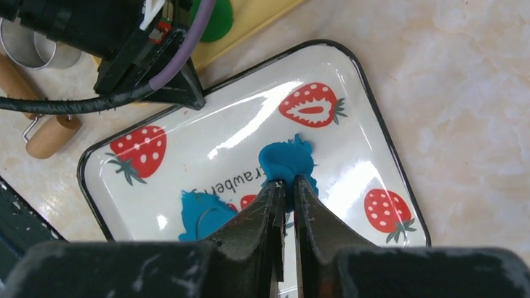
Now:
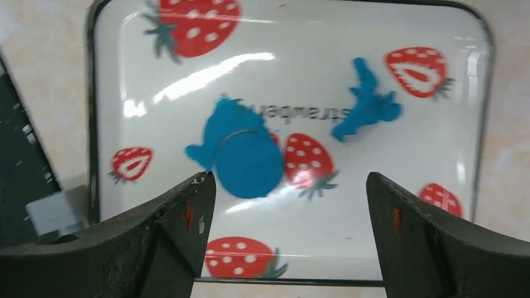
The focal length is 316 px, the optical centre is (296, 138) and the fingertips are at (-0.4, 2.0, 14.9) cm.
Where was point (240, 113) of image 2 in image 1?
[199, 199]
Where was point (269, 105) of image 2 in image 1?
[216, 185]
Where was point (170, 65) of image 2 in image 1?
[141, 186]
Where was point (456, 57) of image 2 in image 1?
[334, 79]
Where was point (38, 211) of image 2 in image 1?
out of view
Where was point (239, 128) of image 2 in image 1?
[204, 209]
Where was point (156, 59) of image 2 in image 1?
[132, 186]
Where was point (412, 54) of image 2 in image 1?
[298, 95]
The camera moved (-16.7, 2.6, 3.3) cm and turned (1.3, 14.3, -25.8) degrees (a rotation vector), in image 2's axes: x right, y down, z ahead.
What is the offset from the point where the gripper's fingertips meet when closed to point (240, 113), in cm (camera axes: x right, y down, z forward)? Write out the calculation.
In image 1: (199, 199)
Lens distortion: small
With the camera's turn undone = (199, 199) rotated by (-1.3, -14.3, 25.8) degrees = (84, 141)
Disparity in x = 84 − 240 = -156 px
Pixels from centre = 84 − 296 = -212 px
Depth = (focal length × move right − pixels from centre × move ahead) ÷ disparity = (316 × (-16.7) − (-212) × 3.3) ÷ (-156) = (-5277.2 − (-699.6)) ÷ (-156) = -4577.6 ÷ (-156) = 29.3 cm
Right of the camera = (x − centre x) × depth ÷ focal length = (240 − 296) × 29.3 ÷ 316 = -5.2 cm
Down from the camera = (y − centre y) × depth ÷ focal length = (113 − 138) × 29.3 ÷ 316 = -2.3 cm
Offset = (right, down, depth) − fingertips = (-5.2, -2.3, 29.3) − (-0.4, 2.0, 14.9) = (-4.8, -4.3, 14.4) cm
Between the fingers? no
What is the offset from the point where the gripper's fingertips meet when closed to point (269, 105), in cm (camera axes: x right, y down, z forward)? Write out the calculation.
In image 1: (216, 185)
Lens distortion: small
With the camera's turn undone = (216, 185) rotated by (-1.3, -14.3, 25.8) degrees = (110, 135)
Disparity in x = 110 − 269 = -159 px
Pixels from centre = 110 − 296 = -186 px
Depth = (focal length × move right − pixels from centre × move ahead) ÷ disparity = (316 × (-16.7) − (-186) × 3.3) ÷ (-159) = (-5277.2 − (-613.8)) ÷ (-159) = -4663.4 ÷ (-159) = 29.3 cm
Right of the camera = (x − centre x) × depth ÷ focal length = (269 − 296) × 29.3 ÷ 316 = -2.5 cm
Down from the camera = (y − centre y) × depth ÷ focal length = (105 − 138) × 29.3 ÷ 316 = -3.1 cm
Offset = (right, down, depth) − fingertips = (-2.5, -3.1, 29.3) − (-0.4, 2.0, 14.9) = (-2.1, -5.1, 14.4) cm
Between the fingers? no
